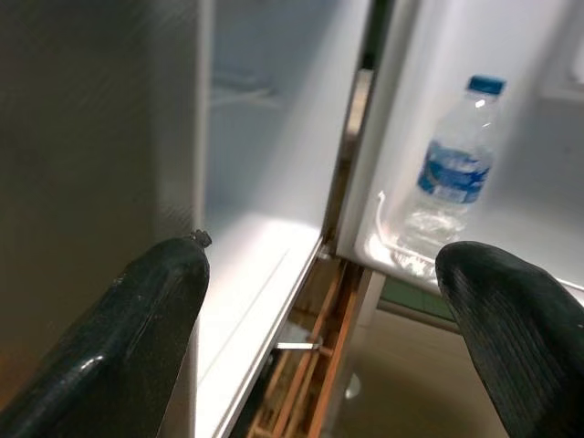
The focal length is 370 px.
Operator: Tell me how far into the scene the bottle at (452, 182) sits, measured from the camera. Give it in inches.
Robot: ~16.0 in.
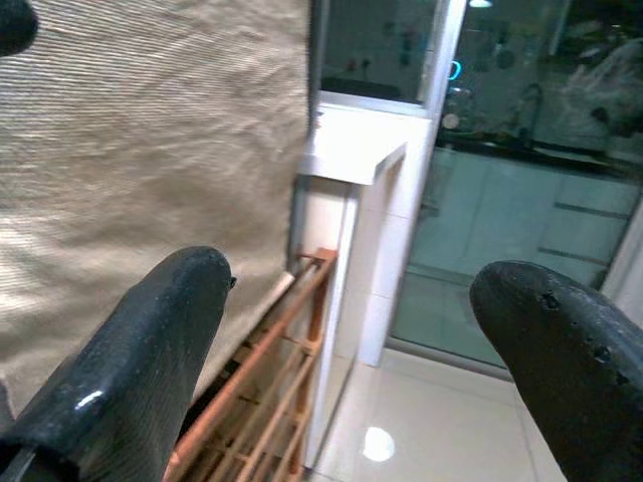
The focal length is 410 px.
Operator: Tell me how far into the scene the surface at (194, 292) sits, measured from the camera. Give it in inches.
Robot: ~3.1 in.
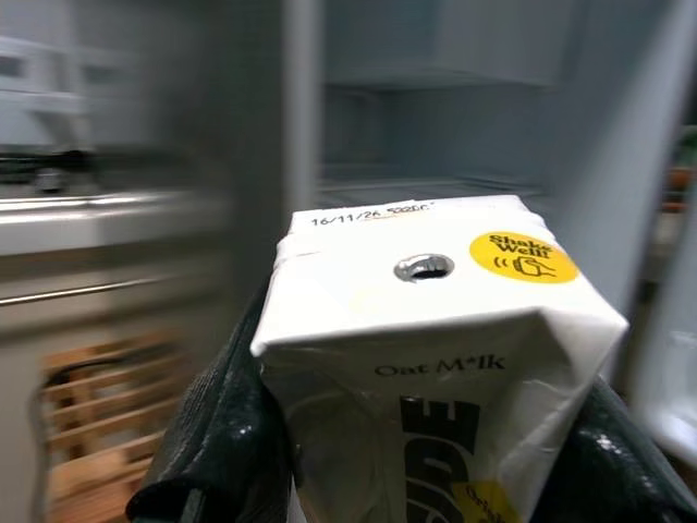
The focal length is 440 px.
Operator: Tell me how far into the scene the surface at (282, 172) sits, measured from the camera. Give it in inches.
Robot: ~6.8 in.
